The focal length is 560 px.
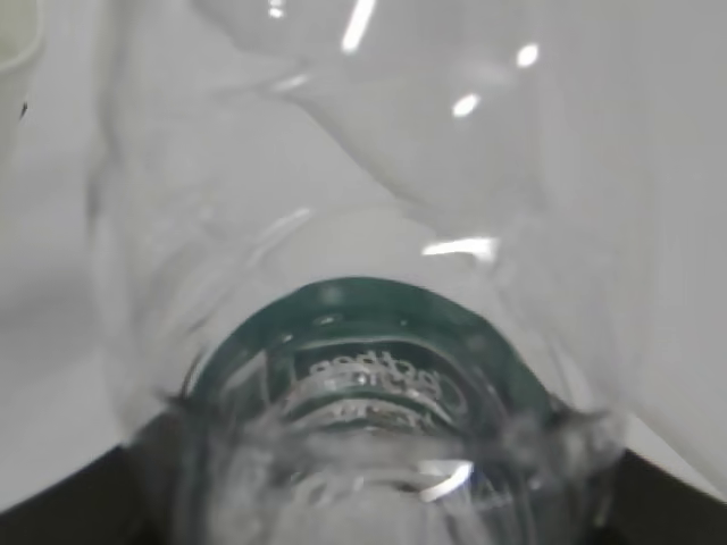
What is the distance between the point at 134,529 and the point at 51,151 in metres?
0.44

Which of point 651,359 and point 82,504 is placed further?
point 651,359

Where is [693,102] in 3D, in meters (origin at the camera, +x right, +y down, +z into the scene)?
(0.223, -0.102, 0.383)

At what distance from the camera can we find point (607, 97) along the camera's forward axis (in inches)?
16.34

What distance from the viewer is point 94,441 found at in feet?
1.04

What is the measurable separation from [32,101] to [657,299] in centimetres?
53.0

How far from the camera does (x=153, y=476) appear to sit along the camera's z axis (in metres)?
0.07

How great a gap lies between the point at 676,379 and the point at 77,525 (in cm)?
51.9

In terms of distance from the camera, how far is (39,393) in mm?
320

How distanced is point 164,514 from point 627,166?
1.430 feet

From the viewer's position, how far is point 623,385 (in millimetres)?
514

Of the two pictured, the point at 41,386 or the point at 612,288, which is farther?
the point at 612,288

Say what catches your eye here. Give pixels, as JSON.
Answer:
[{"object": "bottle", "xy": [364, 342]}]

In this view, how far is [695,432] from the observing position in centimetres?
48.9

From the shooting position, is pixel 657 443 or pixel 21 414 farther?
pixel 657 443

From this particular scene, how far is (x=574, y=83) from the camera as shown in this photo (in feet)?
1.39

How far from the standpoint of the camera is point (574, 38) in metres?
0.41

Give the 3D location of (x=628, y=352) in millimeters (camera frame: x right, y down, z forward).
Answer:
(231, 88, 495)
